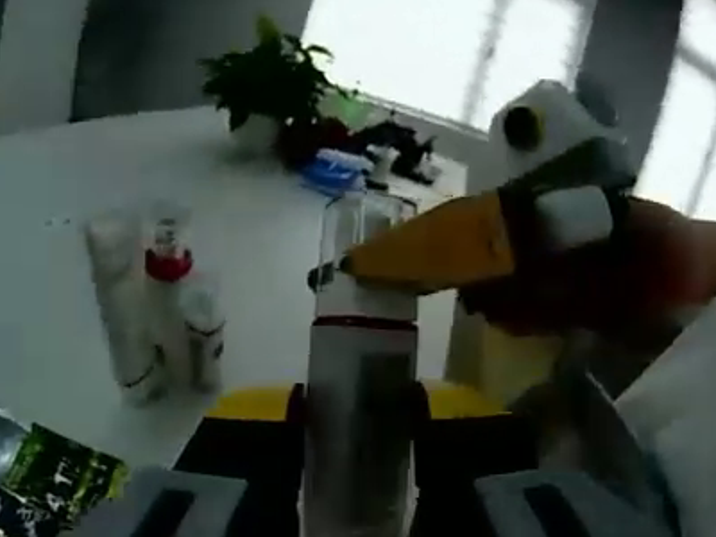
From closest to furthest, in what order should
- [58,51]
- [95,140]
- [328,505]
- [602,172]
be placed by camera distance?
1. [328,505]
2. [602,172]
3. [95,140]
4. [58,51]

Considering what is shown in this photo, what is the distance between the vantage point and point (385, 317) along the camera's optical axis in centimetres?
11.4

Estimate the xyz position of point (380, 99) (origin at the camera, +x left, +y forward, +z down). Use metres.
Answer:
(-0.142, 2.145, -1.024)

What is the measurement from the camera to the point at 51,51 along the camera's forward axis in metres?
1.61

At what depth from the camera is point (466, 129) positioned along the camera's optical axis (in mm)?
2076

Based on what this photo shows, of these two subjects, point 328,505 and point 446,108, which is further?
point 446,108

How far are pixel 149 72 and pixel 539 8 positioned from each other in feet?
9.25

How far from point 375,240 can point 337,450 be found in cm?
6.3

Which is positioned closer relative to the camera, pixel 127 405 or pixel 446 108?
pixel 127 405

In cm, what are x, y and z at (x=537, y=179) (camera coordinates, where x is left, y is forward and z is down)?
(-9.5, 17.9, -4.4)

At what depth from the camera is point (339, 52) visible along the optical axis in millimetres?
2079

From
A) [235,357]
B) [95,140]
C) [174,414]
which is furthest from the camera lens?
[95,140]

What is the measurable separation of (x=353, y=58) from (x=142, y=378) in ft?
7.47

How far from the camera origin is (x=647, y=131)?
1718 mm

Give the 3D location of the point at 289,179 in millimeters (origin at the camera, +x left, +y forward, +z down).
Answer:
(171, 910, -218)

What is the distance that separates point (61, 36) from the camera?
162.2 centimetres

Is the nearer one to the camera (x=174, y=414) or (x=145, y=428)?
(x=145, y=428)

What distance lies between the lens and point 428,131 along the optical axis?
2.12 meters

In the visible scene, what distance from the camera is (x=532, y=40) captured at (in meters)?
1.76

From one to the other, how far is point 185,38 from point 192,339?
2.79 m

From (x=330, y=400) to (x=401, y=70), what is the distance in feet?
7.59

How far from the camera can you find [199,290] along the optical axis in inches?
10.82

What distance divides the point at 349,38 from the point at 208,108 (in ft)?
3.60
